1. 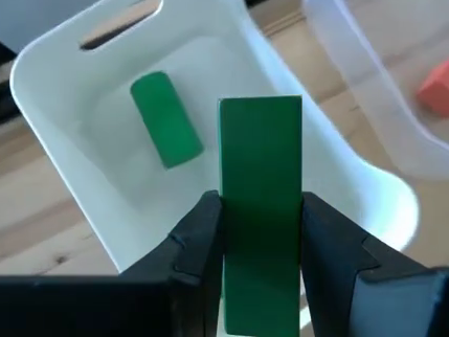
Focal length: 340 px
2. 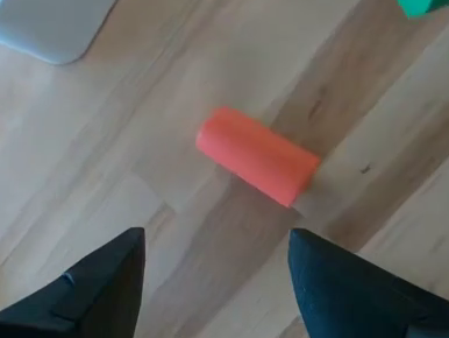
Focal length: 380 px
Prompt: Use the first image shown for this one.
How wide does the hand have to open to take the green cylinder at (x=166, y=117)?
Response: about 0.029 metres

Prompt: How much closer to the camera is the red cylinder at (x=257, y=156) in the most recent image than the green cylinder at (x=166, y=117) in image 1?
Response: 0.043 metres

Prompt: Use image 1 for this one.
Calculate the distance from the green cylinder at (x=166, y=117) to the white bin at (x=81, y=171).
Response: about 0.067 metres

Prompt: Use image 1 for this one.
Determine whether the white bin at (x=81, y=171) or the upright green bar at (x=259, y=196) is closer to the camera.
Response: the upright green bar

